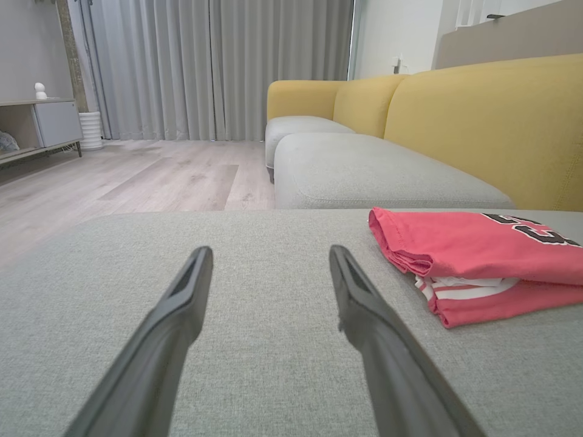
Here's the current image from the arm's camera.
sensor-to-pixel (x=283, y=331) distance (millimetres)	233
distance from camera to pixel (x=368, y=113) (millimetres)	1892
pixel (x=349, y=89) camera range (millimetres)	2343
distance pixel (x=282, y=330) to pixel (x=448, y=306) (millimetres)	139
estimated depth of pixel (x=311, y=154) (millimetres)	1045
